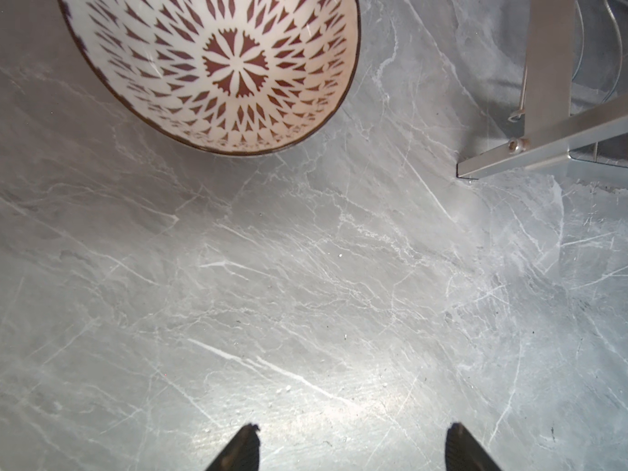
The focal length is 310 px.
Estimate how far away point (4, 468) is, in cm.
15.8
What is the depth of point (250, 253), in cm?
18.7
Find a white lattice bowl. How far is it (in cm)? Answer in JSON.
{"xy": [211, 71], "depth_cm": 16.4}
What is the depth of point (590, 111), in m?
0.137
